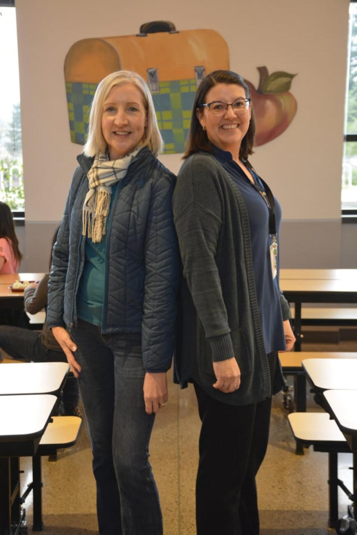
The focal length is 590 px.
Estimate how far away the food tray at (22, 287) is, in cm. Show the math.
Edge pixels: (10, 286), (35, 286)
Physical size ≈ 14.6 cm
Apparent size = 35 - 10 = 25 px
Distance = focal length · physical size / apparent size = 590 · 14.6 / 25 = 344.6 cm
